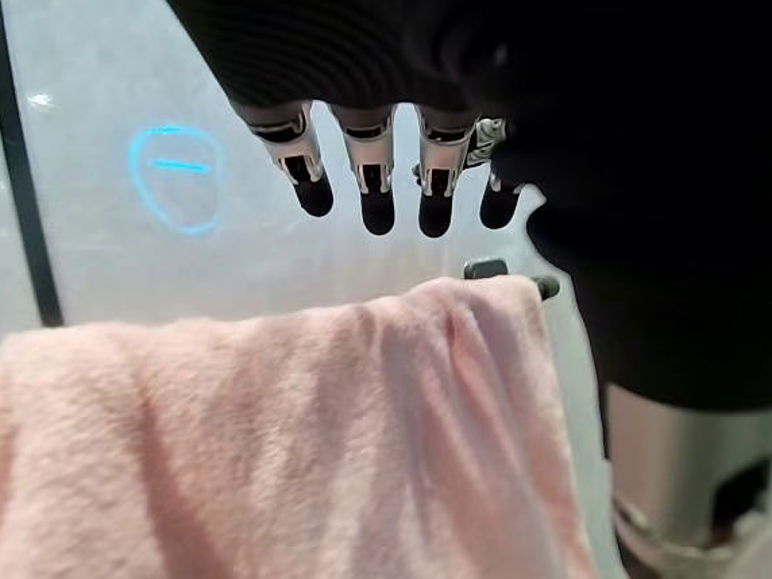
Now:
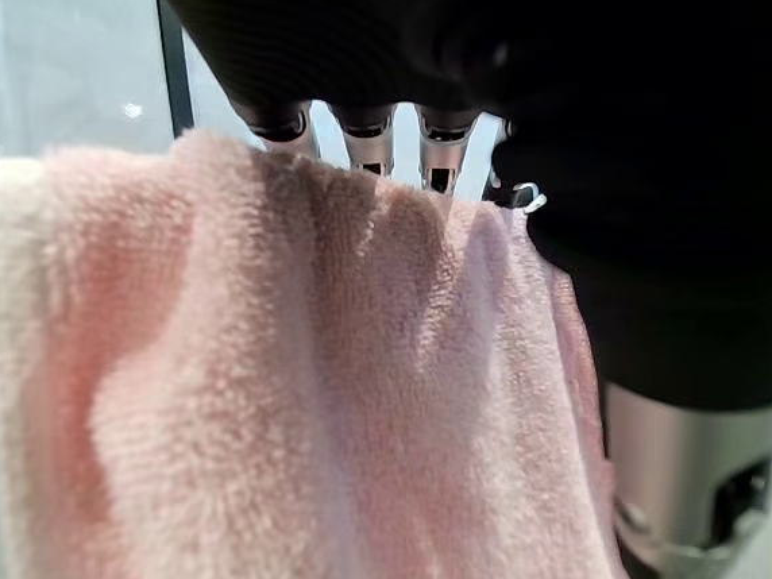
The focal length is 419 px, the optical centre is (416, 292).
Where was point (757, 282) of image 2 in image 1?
on the gripper
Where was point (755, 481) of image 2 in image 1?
on the gripper
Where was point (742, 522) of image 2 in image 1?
on the gripper
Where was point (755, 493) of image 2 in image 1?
on the gripper
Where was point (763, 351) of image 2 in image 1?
on the gripper
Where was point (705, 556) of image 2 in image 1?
on the gripper
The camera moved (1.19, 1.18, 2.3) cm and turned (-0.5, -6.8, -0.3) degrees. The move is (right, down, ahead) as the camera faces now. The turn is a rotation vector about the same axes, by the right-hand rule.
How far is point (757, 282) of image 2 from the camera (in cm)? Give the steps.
Match in image 1: it moves with the camera, so can't triangulate
Estimated depth ≈ 6.7 cm
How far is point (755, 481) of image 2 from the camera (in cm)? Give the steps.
Match in image 1: it moves with the camera, so can't triangulate
Estimated depth ≈ 9.3 cm
